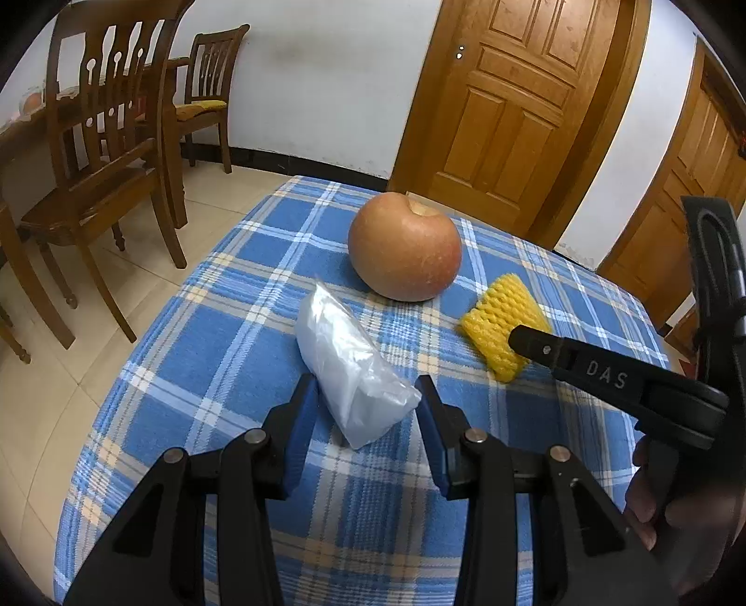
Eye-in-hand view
Q: In image coordinates, must the checked worktop @ 224,345 move up or down to reach the apple @ 404,246? Answer in JSON.
A: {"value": "up"}
Q: Which horizontal direction in the frame leads the apple @ 404,246 to the checked worktop @ 224,345? Answer in JSON.
A: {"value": "left"}
Q: If the gripper fingers can only open to 10 cm, is the apple @ 404,246 too wide to fit between them? Answer in JSON.
A: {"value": false}
